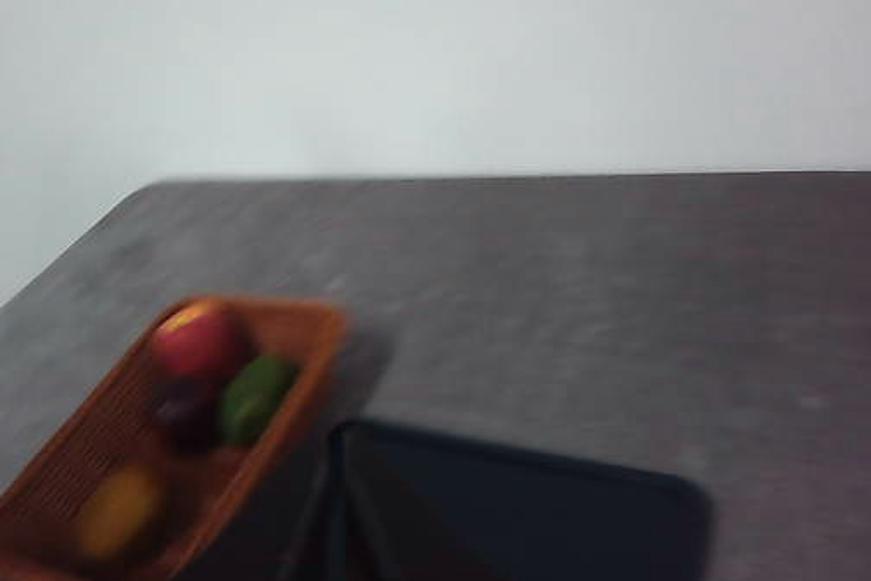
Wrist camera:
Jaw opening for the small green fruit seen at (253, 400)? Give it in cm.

4.2 cm.

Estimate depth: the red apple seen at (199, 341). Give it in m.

0.639 m.

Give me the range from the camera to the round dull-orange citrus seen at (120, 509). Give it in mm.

539 mm.

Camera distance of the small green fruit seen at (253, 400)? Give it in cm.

58.3 cm.

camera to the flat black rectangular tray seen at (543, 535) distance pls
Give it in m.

0.489 m.

